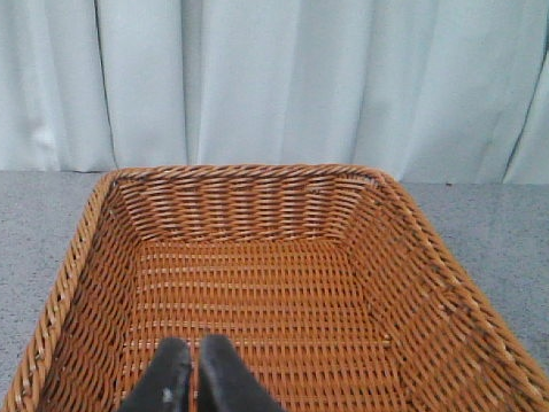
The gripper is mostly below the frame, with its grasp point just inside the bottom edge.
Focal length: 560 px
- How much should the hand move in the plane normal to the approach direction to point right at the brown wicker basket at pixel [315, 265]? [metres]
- right: 0.099 m, down: 0.098 m
